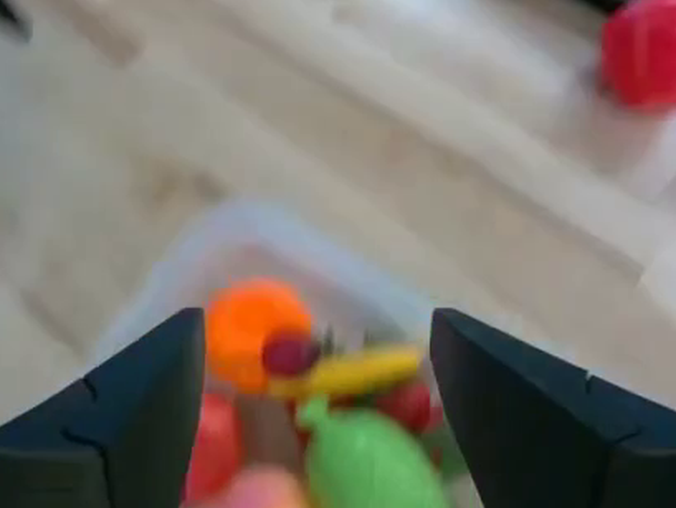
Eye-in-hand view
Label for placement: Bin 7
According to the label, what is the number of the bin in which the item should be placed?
Bin 7
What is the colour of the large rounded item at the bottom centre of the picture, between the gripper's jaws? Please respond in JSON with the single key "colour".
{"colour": "green"}
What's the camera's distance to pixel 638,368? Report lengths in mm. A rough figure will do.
268mm
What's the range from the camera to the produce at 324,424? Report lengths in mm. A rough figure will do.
217mm
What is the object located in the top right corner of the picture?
A round red object
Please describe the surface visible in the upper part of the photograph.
The surface is light-coloured and has the appearance of wood.
